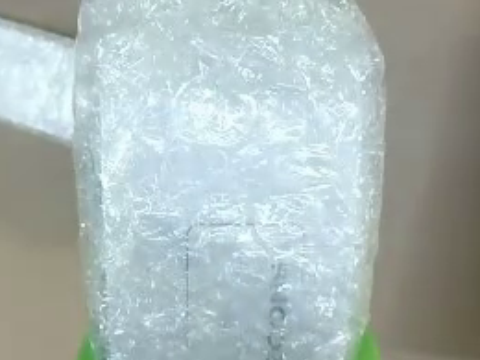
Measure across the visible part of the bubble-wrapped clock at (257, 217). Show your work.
Real span ≈ 5.0 cm
Edge pixels: (80, 217), (379, 217)
Apparent span = 379 - 80 = 299 px
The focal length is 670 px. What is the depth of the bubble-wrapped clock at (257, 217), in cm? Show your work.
Distance = focal length × real span / apparent span = 670 × 5.0 / 299 = 11.2 cm
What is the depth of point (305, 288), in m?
0.11
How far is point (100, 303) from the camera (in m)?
0.11
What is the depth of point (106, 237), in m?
0.11
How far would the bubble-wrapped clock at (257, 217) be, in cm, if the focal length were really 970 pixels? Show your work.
Distance = focal length × real span / apparent span = 970 × 5.0 / 299 = 16.2 cm
